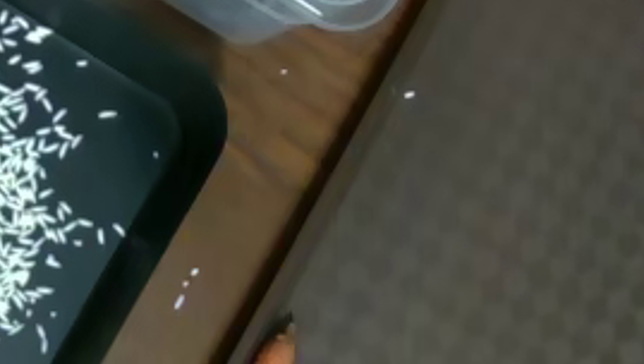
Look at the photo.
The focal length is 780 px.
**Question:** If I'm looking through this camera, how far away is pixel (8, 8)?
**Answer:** Roughly 11.5 in from the viewpoint.

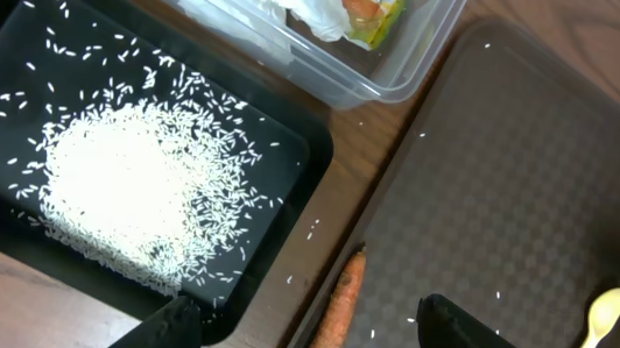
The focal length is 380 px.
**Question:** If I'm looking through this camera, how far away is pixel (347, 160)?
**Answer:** Roughly 13.1 in from the viewpoint.

